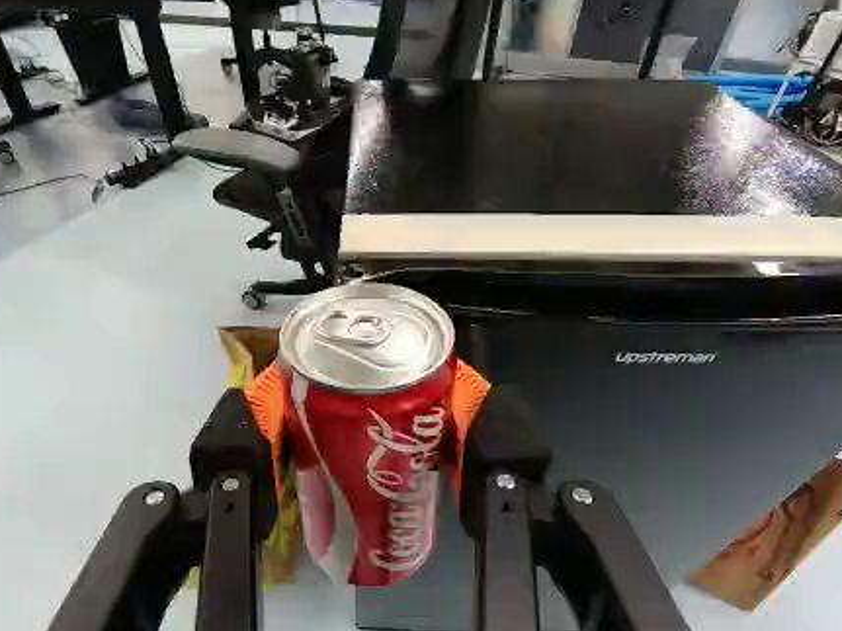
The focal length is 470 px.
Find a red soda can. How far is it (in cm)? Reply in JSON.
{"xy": [366, 344], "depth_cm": 14.4}
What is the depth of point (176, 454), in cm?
106.9
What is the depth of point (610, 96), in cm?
57.5
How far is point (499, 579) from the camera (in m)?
0.101
